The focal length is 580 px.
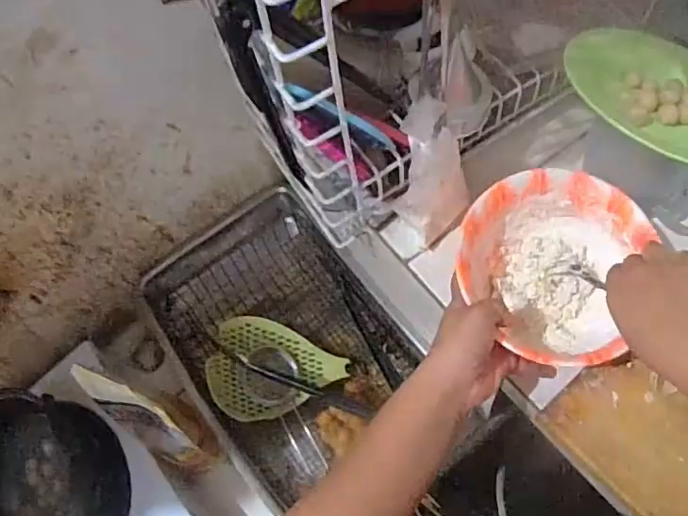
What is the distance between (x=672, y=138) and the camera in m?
0.425

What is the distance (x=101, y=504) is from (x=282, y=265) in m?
0.421

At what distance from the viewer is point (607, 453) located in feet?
1.454

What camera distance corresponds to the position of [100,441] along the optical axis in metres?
0.664

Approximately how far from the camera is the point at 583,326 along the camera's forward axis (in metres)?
0.507

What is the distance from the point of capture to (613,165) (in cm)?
55.6

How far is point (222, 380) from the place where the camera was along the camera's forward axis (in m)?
0.743

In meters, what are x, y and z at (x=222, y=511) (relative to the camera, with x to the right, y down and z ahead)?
(-0.176, 0.331, 0.713)

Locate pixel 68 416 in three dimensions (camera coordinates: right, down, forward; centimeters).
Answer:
(-36.6, 19.7, 67.2)

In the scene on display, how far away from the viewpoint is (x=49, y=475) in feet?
2.047

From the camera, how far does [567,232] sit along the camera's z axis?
0.533 meters

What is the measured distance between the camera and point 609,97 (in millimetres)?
439

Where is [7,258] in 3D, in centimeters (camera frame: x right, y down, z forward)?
(-41.7, 0.0, 62.3)
